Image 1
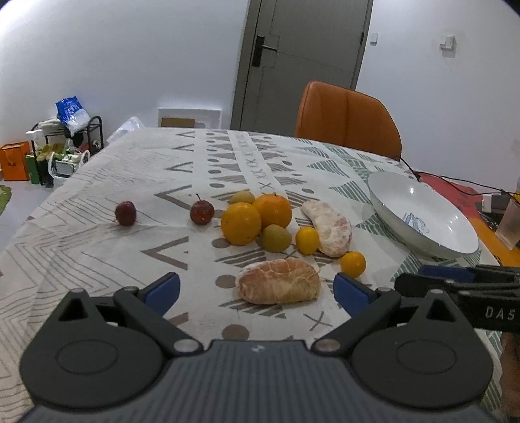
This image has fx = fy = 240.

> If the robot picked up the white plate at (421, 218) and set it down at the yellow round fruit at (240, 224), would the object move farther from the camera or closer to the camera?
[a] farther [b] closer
b
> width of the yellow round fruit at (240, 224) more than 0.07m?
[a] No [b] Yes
a
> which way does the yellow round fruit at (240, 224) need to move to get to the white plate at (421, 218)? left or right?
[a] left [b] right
b
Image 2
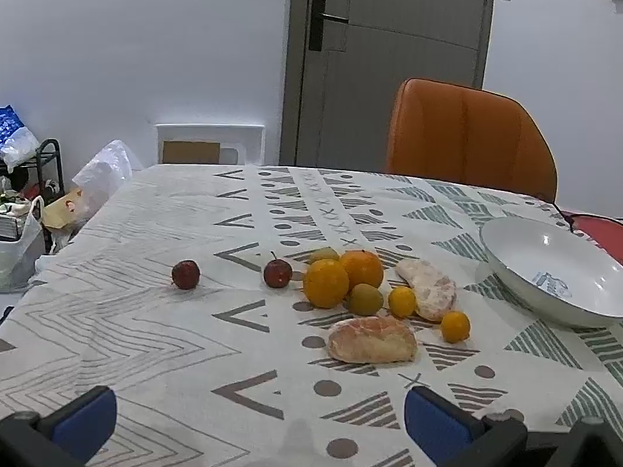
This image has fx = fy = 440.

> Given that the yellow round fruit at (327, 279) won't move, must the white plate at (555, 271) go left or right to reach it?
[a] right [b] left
b
